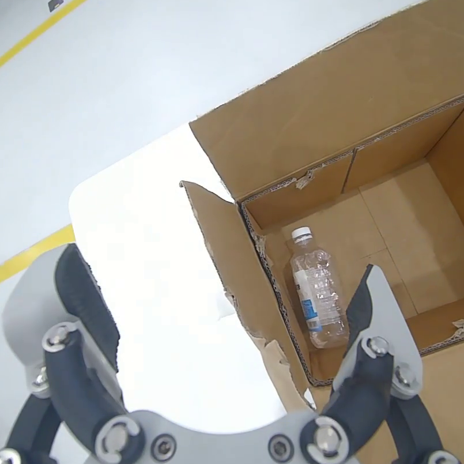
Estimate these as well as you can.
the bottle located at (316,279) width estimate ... 6.3 centimetres.
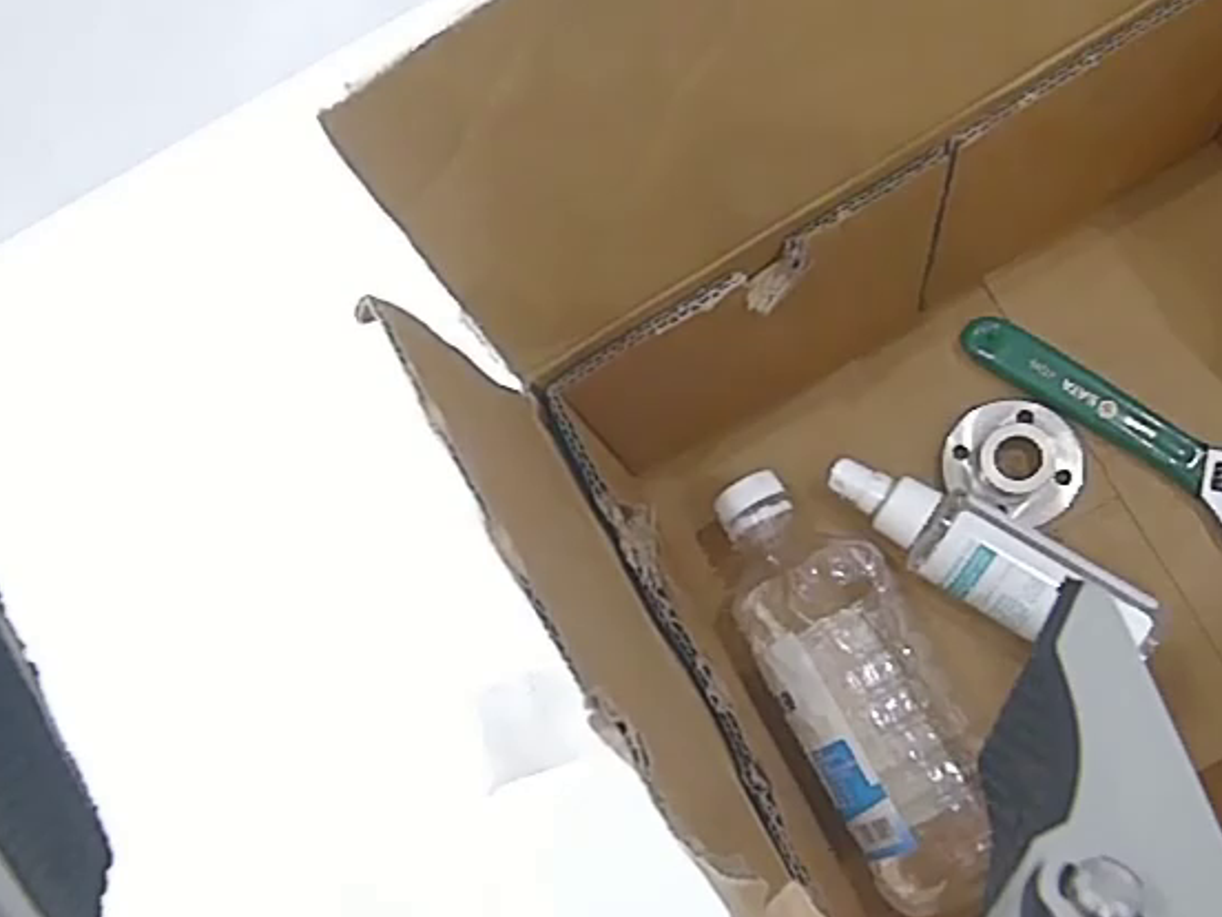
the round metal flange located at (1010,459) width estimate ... 5.9 centimetres.
